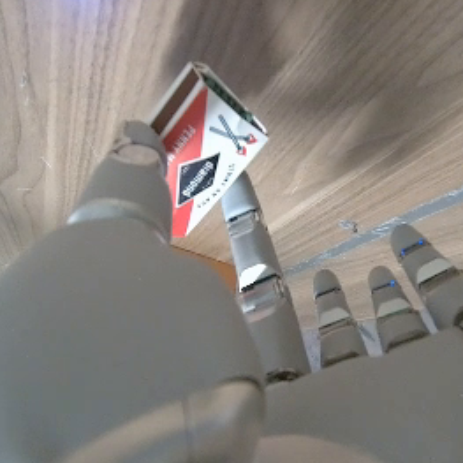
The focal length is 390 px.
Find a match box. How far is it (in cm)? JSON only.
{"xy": [201, 154], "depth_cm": 13.2}
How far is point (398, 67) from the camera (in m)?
0.175
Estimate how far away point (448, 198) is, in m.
0.279
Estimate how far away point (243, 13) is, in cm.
15.5
